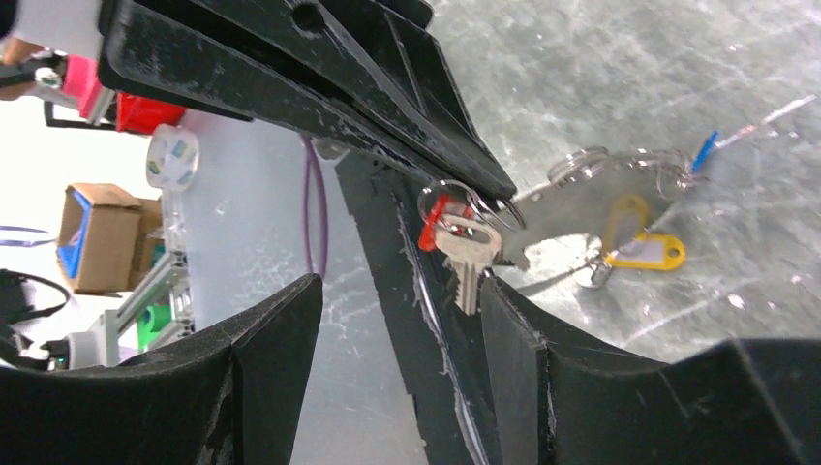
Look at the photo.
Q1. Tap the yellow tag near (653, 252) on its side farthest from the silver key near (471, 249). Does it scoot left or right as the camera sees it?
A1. Left

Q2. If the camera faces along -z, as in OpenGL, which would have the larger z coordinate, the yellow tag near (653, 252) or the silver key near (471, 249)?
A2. The silver key

